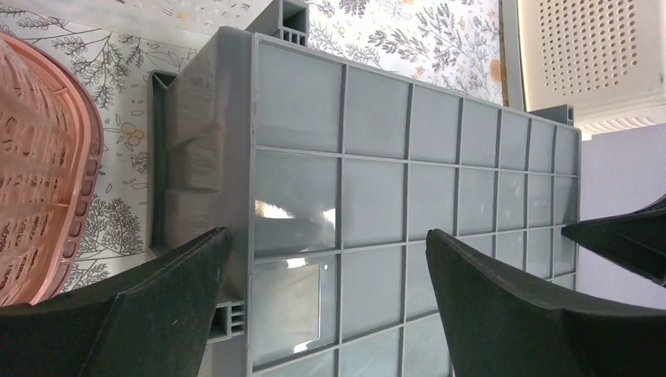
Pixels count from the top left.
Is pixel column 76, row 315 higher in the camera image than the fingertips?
No.

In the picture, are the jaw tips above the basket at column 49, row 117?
No.

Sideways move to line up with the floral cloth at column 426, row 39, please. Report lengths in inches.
Roughly 5.0 in right for the floral cloth at column 426, row 39.

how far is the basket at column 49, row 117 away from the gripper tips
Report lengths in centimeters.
It measures 16.1 cm.

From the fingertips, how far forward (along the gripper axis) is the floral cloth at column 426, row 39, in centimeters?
Close to 37.3 cm.

